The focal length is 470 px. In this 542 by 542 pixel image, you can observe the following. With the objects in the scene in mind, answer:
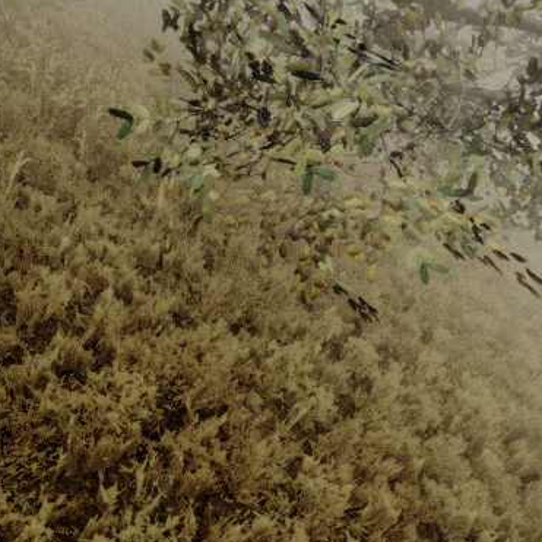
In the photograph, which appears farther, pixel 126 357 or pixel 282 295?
pixel 282 295

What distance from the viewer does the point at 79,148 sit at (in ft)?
19.7

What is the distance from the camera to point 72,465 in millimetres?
3166

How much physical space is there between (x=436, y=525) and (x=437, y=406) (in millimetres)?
1134

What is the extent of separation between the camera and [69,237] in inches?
192

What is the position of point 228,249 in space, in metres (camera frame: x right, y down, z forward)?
(-0.53, -0.25, 5.80)

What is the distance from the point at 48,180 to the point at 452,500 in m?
5.55

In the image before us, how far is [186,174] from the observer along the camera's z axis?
3.71 m

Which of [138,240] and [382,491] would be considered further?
[138,240]

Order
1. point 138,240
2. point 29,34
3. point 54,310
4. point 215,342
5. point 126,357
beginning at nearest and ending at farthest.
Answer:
point 126,357 < point 54,310 < point 215,342 < point 138,240 < point 29,34

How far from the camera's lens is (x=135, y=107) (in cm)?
363

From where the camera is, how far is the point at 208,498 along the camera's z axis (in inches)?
140

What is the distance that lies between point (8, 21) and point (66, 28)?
55.5 inches

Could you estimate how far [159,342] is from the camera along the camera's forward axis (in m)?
4.08

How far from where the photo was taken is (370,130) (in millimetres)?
2682

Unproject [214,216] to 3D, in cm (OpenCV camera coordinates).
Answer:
(-73, -67, 600)

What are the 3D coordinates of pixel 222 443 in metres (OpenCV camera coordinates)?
(-0.39, 1.39, 3.67)

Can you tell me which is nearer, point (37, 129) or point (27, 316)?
point (27, 316)

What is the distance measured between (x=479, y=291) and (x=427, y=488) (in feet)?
17.8

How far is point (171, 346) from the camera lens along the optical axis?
401cm

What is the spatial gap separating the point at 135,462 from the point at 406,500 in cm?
257

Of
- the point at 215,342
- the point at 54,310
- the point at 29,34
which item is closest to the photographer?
the point at 54,310

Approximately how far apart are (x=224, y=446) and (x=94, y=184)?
417 centimetres
